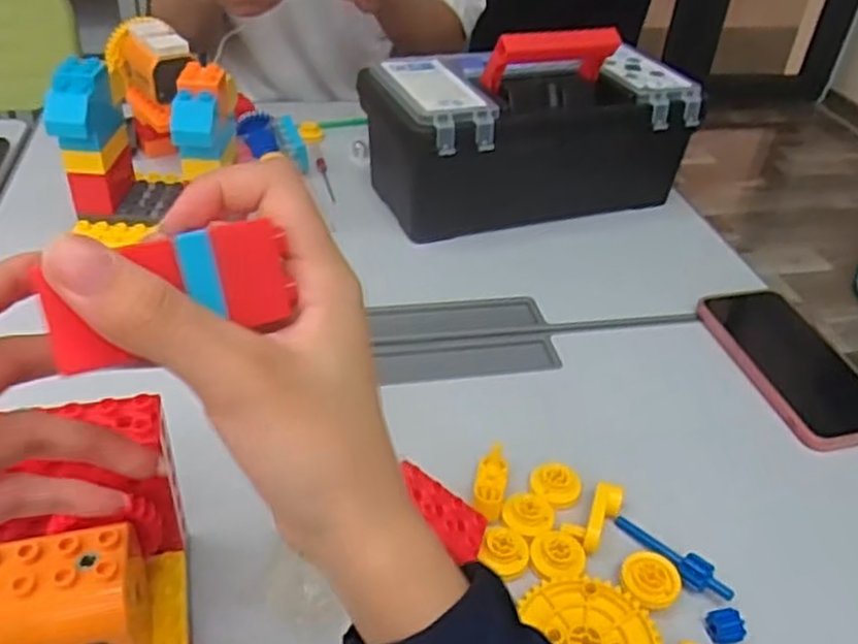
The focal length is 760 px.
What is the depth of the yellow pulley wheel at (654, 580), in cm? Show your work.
Edge pixels: (627, 556), (674, 601)
True span ≈ 3.7 cm
Apparent span = √((674 − 627)² + (601 − 556)²) = 65 px
Depth = focal length × true span / apparent span = 760 × 3.7 / 65 = 43.3 cm
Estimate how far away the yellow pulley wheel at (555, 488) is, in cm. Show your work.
Edge pixels: (534, 468), (578, 499)
True span ≈ 3.4 cm
Apparent span = √((578 − 534)² + (499 − 468)²) = 54 px
Depth = focal length × true span / apparent span = 760 × 3.4 / 54 = 47.9 cm
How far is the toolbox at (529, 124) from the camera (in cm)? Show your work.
Edge pixels: (370, 155), (704, 100)
True span ≈ 33.0 cm
Apparent span = √((704 − 370)² + (155 − 100)²) = 338 px
Depth = focal length × true span / apparent span = 760 × 33.0 / 338 = 74.2 cm
